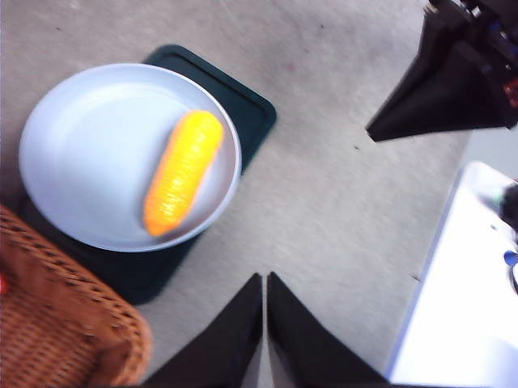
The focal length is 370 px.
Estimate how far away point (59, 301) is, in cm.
30.2
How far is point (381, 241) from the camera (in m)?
0.417
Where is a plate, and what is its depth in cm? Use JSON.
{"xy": [95, 135], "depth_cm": 38.9}
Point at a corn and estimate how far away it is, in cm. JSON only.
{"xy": [197, 137], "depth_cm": 36.6}
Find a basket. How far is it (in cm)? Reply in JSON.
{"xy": [70, 333], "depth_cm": 31.3}
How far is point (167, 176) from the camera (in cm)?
35.2
